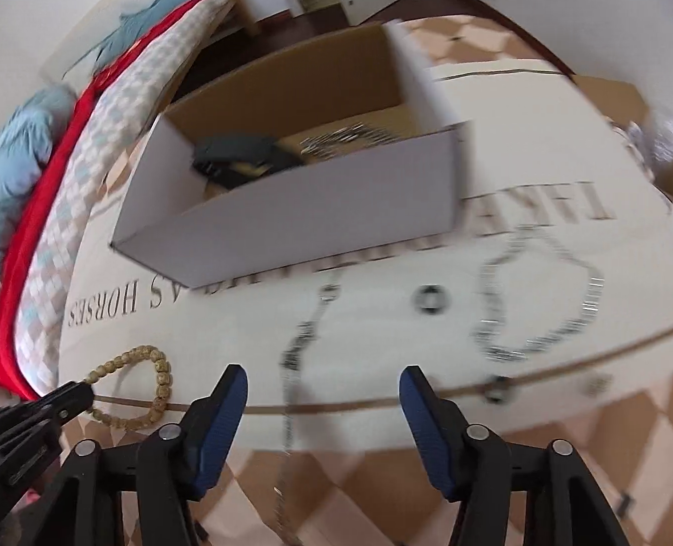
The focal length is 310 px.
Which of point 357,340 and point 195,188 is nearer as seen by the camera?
point 357,340

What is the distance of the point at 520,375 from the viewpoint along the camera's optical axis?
0.119m

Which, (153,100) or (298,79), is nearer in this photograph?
(298,79)

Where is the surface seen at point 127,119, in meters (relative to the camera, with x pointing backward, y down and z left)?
(-0.479, -0.334, 0.433)

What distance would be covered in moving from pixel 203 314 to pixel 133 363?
8.2cm

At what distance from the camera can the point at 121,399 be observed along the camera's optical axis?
183mm

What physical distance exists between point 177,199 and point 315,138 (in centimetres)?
11.0

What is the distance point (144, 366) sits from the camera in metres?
0.187

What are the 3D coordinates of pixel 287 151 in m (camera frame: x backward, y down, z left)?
(-0.166, -0.070, 0.027)

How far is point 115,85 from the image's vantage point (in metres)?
0.537

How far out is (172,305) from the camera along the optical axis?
7.82 inches

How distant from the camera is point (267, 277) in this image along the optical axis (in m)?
0.181

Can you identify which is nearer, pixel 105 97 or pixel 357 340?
pixel 357 340

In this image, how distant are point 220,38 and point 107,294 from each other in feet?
7.088

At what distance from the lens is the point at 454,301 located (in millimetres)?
142

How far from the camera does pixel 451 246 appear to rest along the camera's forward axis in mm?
154

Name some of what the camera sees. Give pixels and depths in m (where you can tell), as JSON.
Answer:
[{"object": "black band", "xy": [235, 152]}, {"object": "looped silver chain", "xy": [539, 296]}, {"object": "thin silver chain", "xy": [287, 432]}, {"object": "open cardboard box", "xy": [304, 213], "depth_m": 0.133}, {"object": "bracelet", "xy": [160, 377]}]

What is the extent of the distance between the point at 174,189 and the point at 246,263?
0.290 feet
